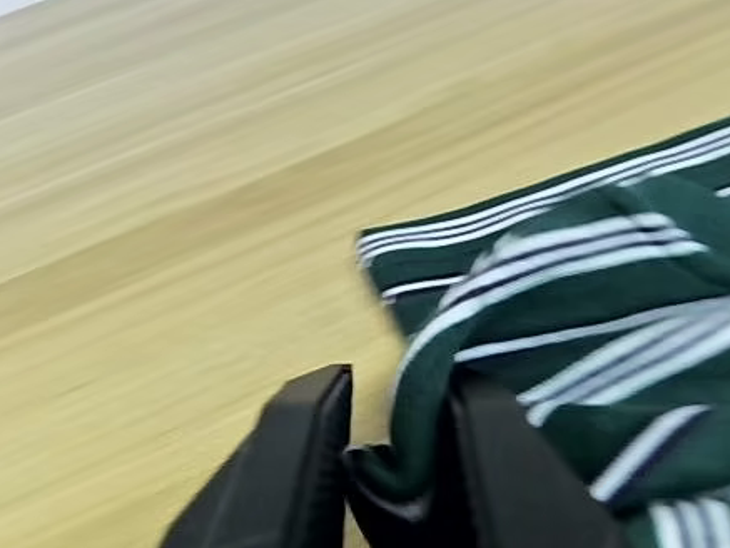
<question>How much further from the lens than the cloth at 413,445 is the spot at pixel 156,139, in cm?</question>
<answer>18.0</answer>
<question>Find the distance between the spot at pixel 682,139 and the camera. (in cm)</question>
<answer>17.0</answer>
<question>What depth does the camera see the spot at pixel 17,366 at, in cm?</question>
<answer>16.5</answer>
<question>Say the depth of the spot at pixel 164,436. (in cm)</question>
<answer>13.6</answer>
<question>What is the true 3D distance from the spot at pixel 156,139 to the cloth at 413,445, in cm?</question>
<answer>23.2</answer>
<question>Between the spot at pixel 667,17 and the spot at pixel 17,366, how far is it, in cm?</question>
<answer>30.3</answer>
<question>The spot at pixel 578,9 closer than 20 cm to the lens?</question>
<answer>no</answer>
